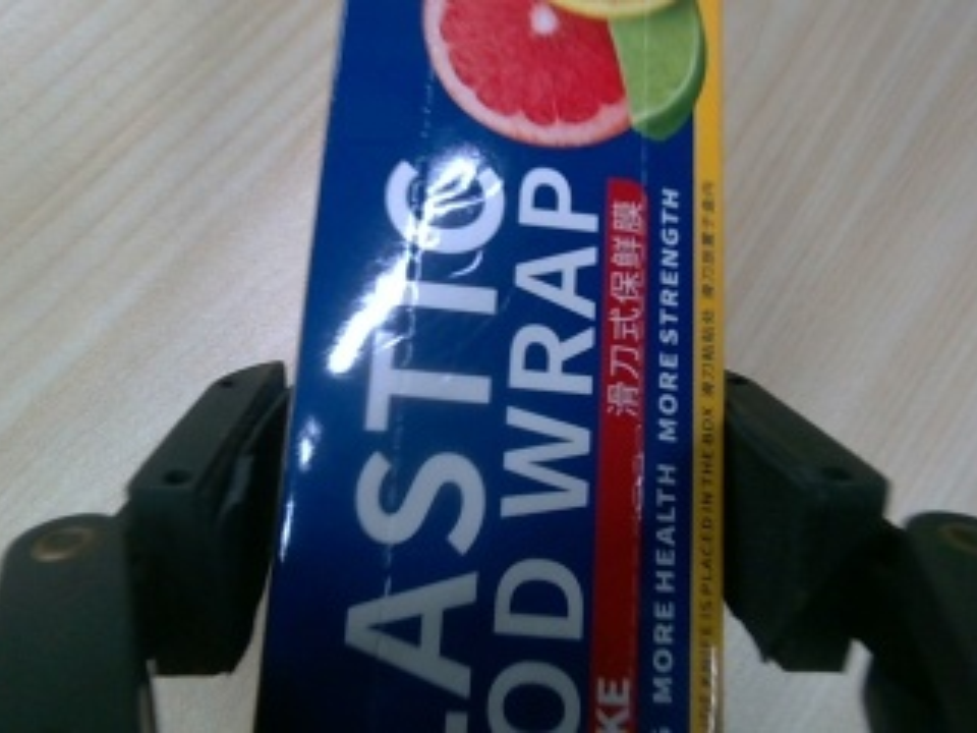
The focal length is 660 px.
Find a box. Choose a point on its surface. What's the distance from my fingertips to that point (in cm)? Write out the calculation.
Where the fingertips would meet: pixel (472, 404), depth: about 11.2 cm
Box: pixel (496, 590), depth: about 6.5 cm
Forward = object depth - fingertip depth = 6.5 - 11.2 = -4.7 cm
Right of the fingertips: about -0.2 cm
Down from the fingertips: about 1.6 cm
Straight-line distance = sqrt(forward^2 + right^2 + down^2) = sqrt((-4.7)^2 + (-0.2)^2 + 1.6^2) = 5.0 cm
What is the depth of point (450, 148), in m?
0.075
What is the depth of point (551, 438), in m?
0.069
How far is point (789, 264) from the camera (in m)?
0.139
